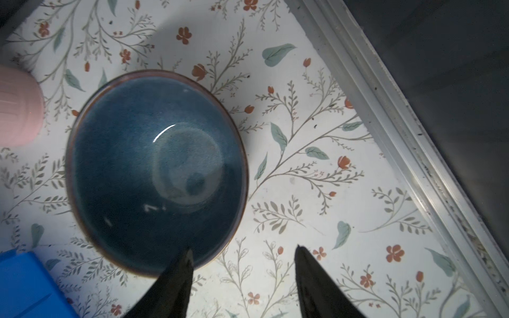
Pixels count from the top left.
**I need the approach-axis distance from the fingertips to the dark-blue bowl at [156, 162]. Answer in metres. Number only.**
0.108

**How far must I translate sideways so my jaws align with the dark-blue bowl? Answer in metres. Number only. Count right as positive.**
-0.094

